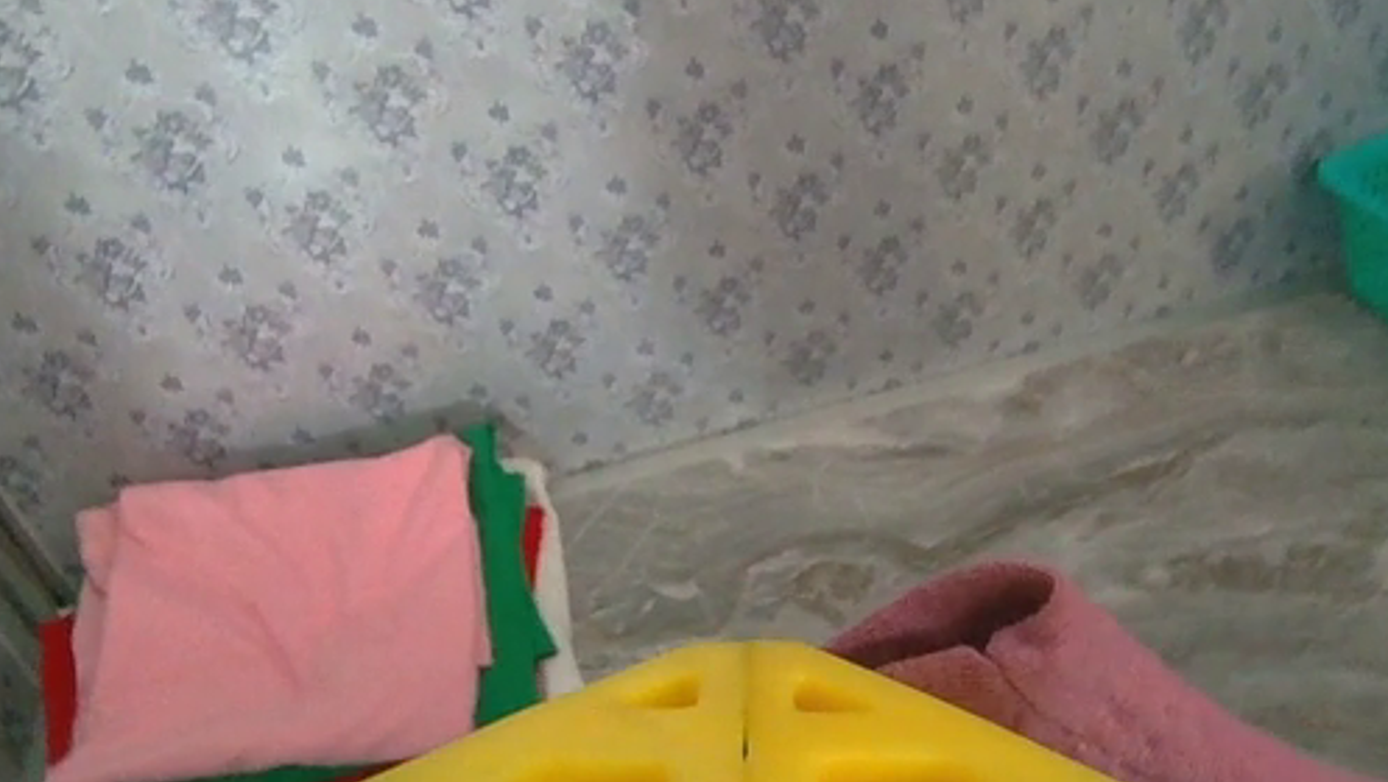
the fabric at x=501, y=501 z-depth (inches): 27.0
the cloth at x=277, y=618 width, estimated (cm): 22.5
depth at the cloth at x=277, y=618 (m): 0.613
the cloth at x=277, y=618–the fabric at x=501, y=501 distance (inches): 5.6
